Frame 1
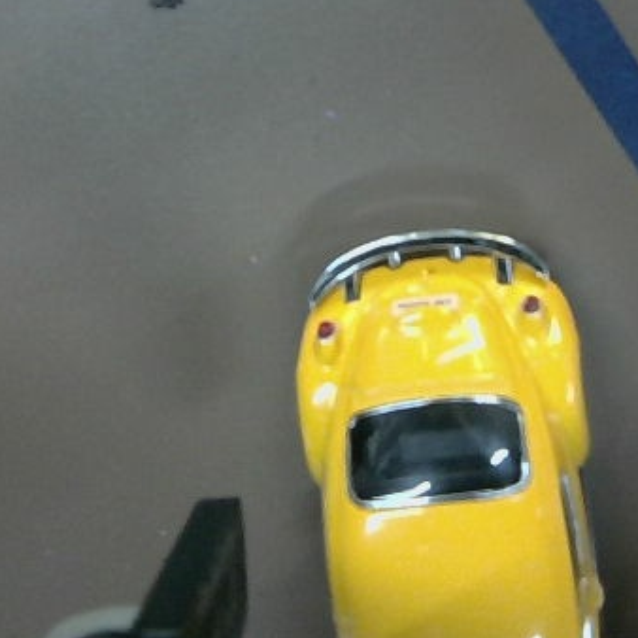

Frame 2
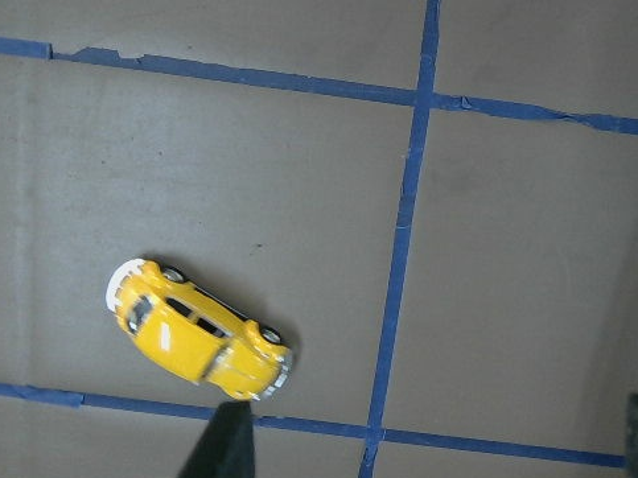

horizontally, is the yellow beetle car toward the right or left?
Left.

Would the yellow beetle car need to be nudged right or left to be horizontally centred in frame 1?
Left.

